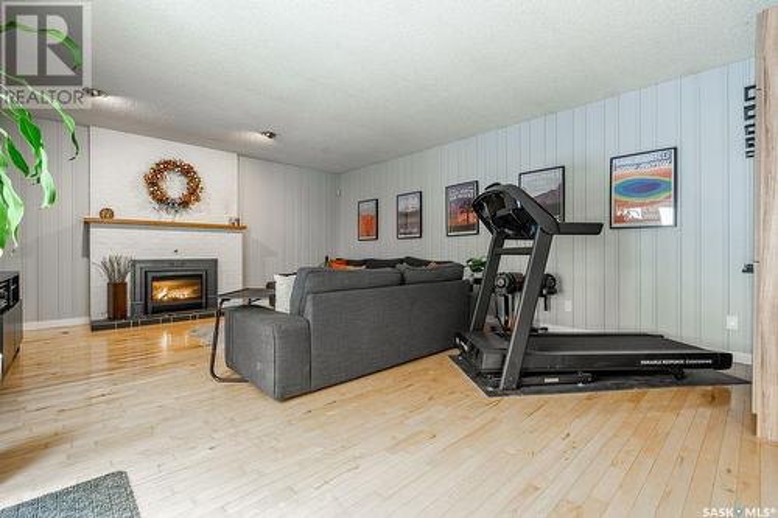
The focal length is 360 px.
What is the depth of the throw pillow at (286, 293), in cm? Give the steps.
Endpoints: (284, 273), (284, 312)
True size ≈ 29.6 cm
Size in the image = 312 − 273 = 39 px
Distance = focal length × true size / size in the image = 360 × 29.6 / 39 = 273.2 cm
